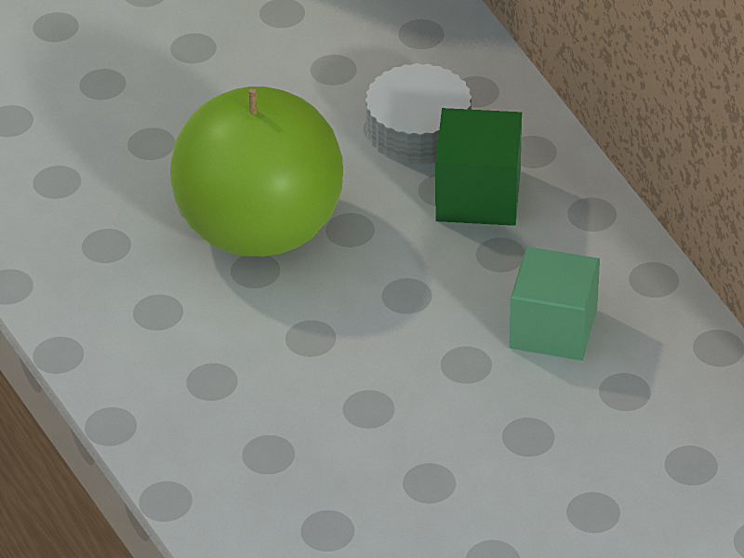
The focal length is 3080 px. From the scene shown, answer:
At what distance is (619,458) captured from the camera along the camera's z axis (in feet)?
3.40

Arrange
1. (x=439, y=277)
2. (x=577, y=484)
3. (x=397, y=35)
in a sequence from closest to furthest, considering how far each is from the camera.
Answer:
(x=577, y=484) < (x=439, y=277) < (x=397, y=35)

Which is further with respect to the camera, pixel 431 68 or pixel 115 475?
pixel 431 68

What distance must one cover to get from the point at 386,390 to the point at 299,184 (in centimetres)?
7.8

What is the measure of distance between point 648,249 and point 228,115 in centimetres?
15.9

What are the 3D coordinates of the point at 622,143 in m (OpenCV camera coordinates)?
(0.091, -0.049, 1.125)

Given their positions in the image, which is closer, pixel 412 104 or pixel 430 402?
pixel 430 402

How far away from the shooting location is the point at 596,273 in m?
1.07

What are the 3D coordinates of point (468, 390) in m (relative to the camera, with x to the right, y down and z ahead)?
(0.033, 0.038, 1.060)

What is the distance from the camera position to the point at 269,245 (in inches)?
42.66

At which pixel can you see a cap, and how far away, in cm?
(412, 110), 113.9 cm

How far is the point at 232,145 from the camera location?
1070 mm

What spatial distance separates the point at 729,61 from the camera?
3.346 ft

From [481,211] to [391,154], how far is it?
4.8 cm

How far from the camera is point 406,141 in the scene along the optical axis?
1.13 metres

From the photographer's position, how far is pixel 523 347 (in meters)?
1.07

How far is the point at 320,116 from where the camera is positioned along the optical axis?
109.0cm

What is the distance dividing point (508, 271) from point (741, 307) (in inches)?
3.35
